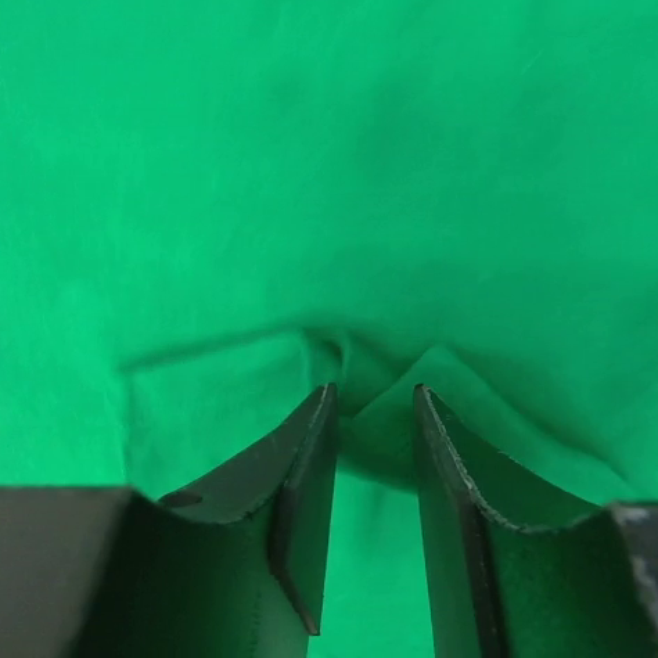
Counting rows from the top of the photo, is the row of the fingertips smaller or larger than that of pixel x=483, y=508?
smaller

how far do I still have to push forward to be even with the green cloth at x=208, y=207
47 mm

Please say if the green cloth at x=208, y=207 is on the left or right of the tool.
left

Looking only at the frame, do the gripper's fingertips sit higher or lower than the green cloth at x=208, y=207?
lower

